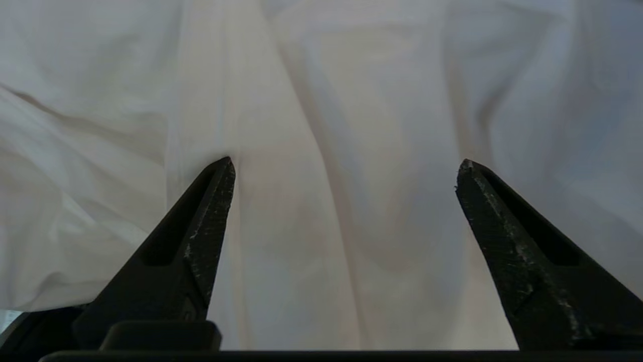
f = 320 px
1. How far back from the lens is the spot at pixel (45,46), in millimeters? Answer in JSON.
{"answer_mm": 194}
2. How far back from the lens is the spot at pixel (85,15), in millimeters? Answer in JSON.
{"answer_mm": 182}
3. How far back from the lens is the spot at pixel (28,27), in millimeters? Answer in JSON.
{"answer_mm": 190}
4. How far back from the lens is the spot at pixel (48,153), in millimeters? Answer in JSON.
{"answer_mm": 228}
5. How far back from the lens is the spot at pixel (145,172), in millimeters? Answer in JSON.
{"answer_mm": 237}
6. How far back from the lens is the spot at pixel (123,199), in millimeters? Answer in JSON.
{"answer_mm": 239}
